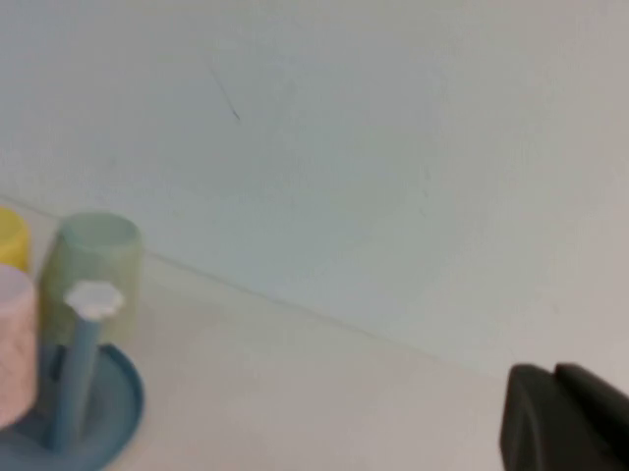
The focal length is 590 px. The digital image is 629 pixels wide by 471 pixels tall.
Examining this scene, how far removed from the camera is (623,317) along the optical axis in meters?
0.568

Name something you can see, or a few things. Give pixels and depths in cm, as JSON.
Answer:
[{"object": "cup stand", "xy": [109, 413], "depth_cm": 46.3}]

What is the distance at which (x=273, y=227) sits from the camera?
61.4 centimetres

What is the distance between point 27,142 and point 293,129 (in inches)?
12.12

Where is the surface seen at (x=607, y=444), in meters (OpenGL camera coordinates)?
(0.046, -0.031, -0.091)

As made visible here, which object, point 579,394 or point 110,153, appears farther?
point 110,153

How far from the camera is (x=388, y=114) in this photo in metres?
0.523

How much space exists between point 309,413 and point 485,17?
14.16 inches

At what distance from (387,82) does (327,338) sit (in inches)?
10.50

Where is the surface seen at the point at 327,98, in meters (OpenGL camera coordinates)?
(0.019, 0.129, -0.531)

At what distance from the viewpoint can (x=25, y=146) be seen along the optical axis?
0.654 metres

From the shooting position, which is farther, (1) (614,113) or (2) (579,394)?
(1) (614,113)

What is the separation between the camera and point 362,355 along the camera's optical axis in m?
0.613

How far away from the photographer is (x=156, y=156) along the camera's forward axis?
0.613 metres

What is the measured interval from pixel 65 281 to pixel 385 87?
11.98 inches

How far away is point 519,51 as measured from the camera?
1.552 ft

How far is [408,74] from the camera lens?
0.502m

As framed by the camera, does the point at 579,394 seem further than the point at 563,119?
No
